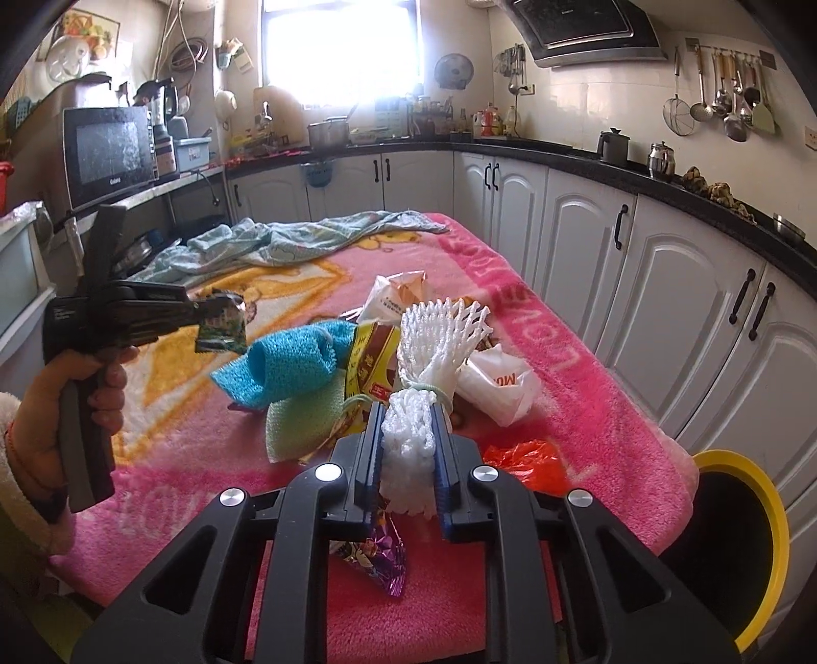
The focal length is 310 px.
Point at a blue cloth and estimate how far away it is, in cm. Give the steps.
Location: (287, 362)
Opposite edges: (276, 332), (298, 395)
Span in the image = √((298 - 276)² + (395 - 332)²) = 67 px
Real span ≈ 4.4 cm
Depth = focal length · real span / span in the image = 310 · 4.4 / 67 = 20.4 cm
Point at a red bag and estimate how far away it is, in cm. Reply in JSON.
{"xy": [534, 462], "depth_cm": 15.1}
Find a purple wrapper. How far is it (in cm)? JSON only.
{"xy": [378, 556], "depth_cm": 14.7}
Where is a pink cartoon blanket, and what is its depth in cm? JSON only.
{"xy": [183, 448], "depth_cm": 21.5}
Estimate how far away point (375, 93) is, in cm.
167.0
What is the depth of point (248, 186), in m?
1.388
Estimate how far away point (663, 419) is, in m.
0.611
